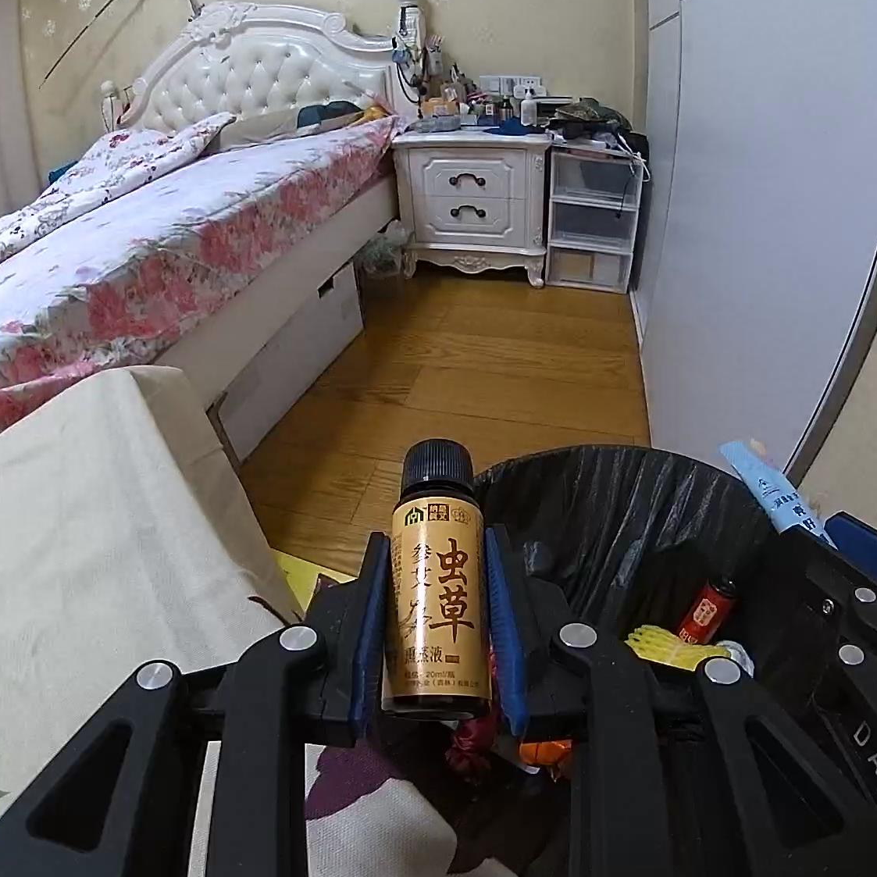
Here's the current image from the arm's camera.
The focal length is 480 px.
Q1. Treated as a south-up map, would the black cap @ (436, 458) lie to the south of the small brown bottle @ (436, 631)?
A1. Yes.

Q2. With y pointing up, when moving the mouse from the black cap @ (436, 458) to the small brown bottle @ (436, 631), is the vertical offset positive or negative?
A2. Negative.

